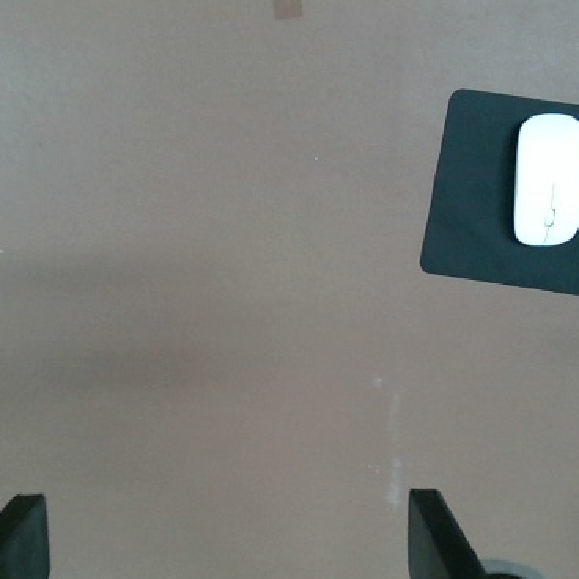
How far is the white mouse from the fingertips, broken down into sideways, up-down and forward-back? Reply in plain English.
The arm brings its fingertips to the white mouse by translating the gripper 24 centimetres right, 13 centimetres up and 35 centimetres forward.
